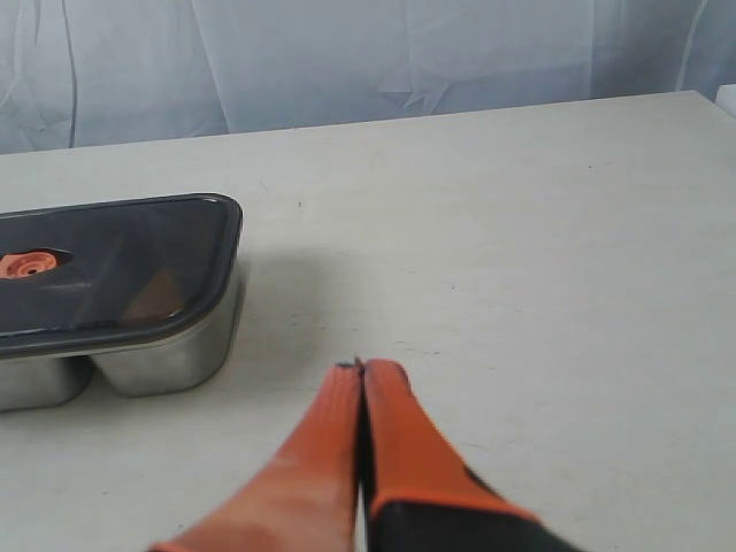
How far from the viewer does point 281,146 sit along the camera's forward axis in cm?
63.2

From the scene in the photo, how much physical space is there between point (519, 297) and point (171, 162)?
41.3 cm

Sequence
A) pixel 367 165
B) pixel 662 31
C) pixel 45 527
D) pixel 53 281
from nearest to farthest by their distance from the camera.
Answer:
pixel 45 527
pixel 53 281
pixel 367 165
pixel 662 31

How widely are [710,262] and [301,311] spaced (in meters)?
0.293

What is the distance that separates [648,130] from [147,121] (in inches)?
23.73

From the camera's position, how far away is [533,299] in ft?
1.291

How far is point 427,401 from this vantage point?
331 millimetres

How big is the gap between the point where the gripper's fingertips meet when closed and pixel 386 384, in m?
0.019

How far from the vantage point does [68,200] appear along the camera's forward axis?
576 mm

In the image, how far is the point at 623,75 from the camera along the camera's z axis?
0.728m

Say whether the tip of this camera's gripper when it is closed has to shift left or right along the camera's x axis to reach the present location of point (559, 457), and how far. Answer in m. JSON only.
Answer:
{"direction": "right", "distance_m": 0.101}

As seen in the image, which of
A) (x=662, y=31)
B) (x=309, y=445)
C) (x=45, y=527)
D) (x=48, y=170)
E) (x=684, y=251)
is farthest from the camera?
(x=662, y=31)

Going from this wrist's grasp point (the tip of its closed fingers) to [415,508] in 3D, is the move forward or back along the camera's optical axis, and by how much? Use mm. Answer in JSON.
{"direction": "back", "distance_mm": 53}

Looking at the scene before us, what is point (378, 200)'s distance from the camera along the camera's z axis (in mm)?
520

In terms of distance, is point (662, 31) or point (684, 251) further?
point (662, 31)

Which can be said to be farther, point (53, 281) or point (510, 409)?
point (53, 281)

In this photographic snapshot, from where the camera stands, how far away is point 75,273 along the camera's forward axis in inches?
13.90

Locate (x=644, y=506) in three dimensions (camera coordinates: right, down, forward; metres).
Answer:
(0.132, 0.120, 0.271)

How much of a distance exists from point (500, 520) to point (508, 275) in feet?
1.189

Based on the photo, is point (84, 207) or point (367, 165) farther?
point (367, 165)

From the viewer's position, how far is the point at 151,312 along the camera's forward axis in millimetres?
317

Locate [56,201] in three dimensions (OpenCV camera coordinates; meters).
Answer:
(-0.311, -0.051, 0.576)

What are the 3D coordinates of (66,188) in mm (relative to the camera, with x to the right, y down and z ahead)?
(-315, -68, 600)

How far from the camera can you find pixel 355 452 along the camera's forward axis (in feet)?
0.285

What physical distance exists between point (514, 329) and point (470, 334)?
0.094ft

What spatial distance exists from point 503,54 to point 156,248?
0.519 meters

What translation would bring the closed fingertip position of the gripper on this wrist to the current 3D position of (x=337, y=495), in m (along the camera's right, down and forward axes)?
(-0.003, -0.002, -0.050)
